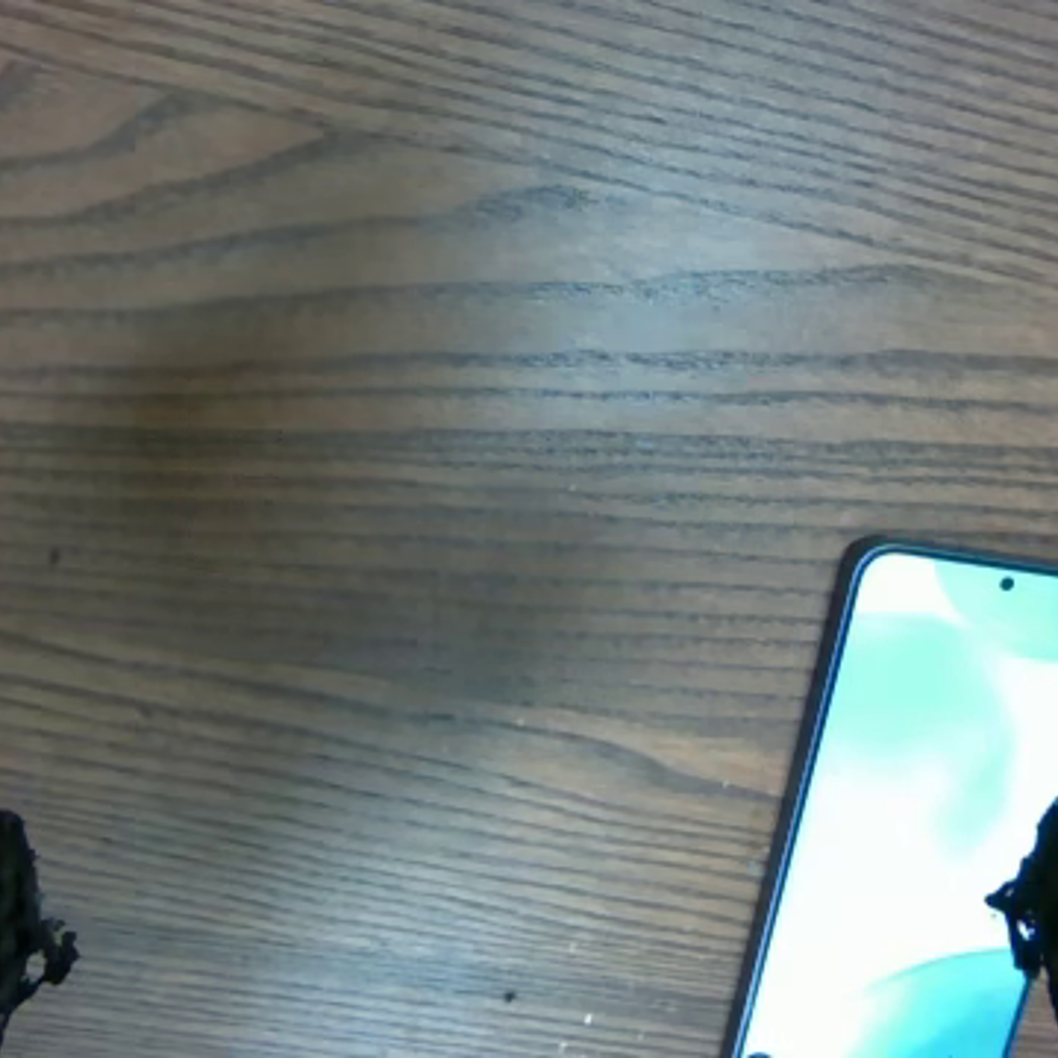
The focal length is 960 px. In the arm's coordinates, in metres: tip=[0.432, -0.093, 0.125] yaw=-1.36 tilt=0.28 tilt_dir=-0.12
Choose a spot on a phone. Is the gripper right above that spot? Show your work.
Phone: at (977, 656)
Going straight down, the gripper lands at: (457, 568)
Offset right in the picture ≈ 0.124 m
Offset up in the picture ≈ -0.020 m
Picture right, in the arm's axes = (cos(yaw), sin(yaw)) = (cos(-1.36), sin(-1.36)) = (0.209, -0.978)
Picture up, in the arm's axes = (-sin(yaw), cos(yaw)) = (0.978, 0.209)
Move = offset right * picture right + offset up * picture up = 0.124 * (0.209, -0.978) + (-0.020) * (0.978, 0.209) = (0.006, -0.125) m
Goal = tip + move = (0.432, -0.093) + (0.006, -0.125) = (0.438, -0.218) m
Length of the move = sqrt(0.006^2 + (-0.125)^2) = 0.125 m
Lined up (within 0.02 m)? 0.125 >= 0.02, so no
